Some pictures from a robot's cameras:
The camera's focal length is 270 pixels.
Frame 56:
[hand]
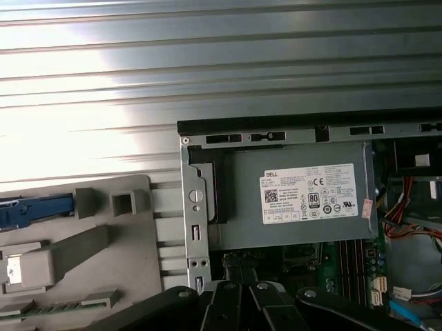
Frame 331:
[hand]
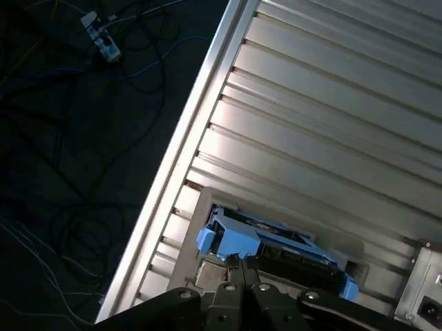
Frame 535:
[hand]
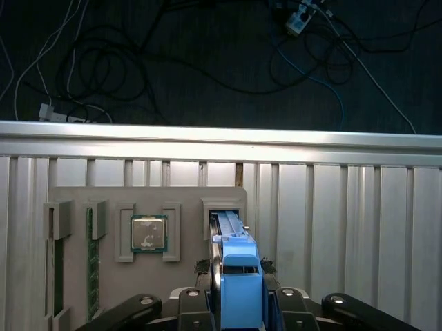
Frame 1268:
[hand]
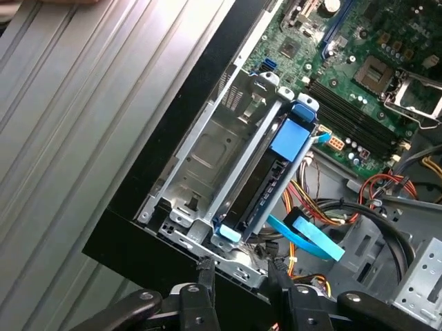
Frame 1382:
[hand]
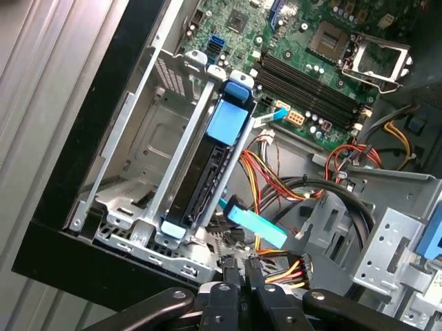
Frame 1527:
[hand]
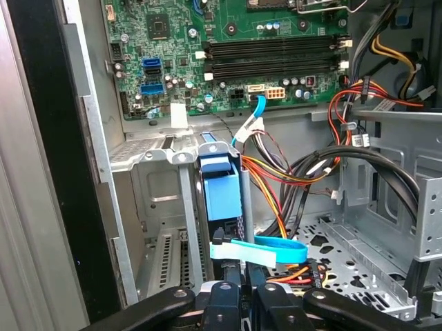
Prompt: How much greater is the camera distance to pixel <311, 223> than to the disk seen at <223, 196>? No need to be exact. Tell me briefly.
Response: 19 cm, approximately.

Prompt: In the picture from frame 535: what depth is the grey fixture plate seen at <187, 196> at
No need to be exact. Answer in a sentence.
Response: It's about 29 cm away.

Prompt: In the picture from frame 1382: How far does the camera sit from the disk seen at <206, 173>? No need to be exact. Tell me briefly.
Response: 20 cm from the camera.

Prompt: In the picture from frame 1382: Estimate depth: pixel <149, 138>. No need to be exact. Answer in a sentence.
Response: I'd say 34 cm.

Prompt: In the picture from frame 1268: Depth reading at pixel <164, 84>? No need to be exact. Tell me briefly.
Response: Looks like 35 cm.

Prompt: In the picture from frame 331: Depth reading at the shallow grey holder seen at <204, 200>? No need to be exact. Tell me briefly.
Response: Estimated at 34 cm.

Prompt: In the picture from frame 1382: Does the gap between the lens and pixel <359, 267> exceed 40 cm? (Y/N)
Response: N.

